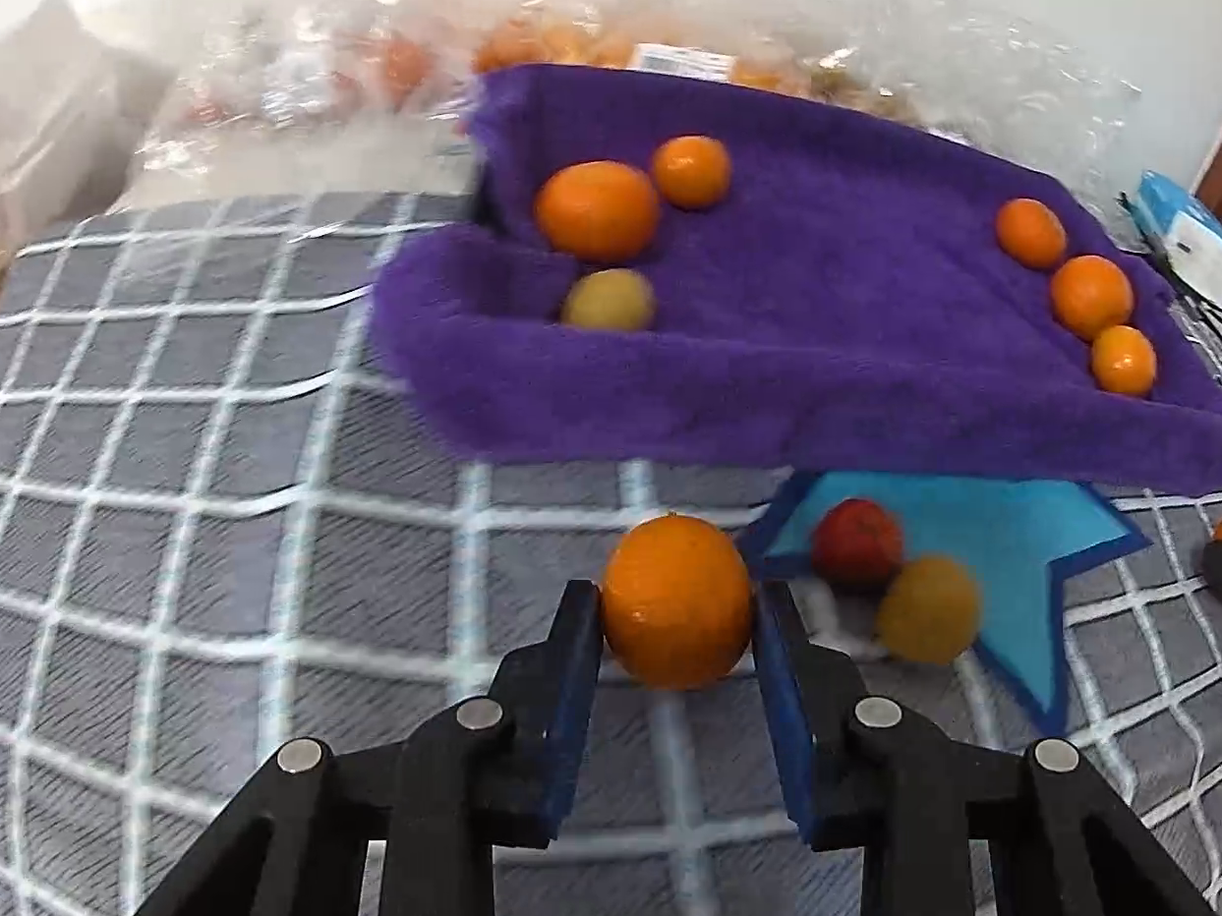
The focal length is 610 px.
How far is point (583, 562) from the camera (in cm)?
14.1
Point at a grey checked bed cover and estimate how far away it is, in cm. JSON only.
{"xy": [195, 550], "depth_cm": 11.7}
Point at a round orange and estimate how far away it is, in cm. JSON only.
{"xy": [678, 601], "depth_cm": 10.4}
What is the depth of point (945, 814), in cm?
5.6
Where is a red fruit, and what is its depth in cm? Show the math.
Position in the image: (858, 543)
Opposite edges: (857, 499), (857, 590)
Apparent size = 590 - 499 = 91 px
Actual size ≈ 2.2 cm
Depth = focal length · actual size / apparent size = 610 · 2.2 / 91 = 14.7 cm
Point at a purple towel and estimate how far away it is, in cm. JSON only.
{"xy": [834, 373], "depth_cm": 14.4}
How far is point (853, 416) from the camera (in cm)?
15.3
